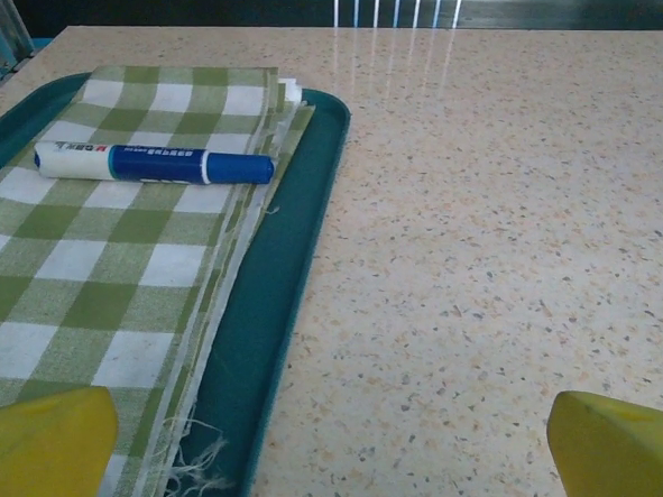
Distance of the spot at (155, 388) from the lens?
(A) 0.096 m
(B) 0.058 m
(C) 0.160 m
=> C
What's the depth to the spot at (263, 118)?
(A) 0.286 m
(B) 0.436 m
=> A
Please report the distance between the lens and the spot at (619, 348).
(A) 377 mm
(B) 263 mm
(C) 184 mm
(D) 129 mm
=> C
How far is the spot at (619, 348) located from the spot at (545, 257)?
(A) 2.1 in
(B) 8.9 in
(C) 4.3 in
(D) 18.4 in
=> A
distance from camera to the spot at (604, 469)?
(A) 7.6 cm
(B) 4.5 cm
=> A
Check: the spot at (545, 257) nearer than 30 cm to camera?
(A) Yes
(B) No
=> A
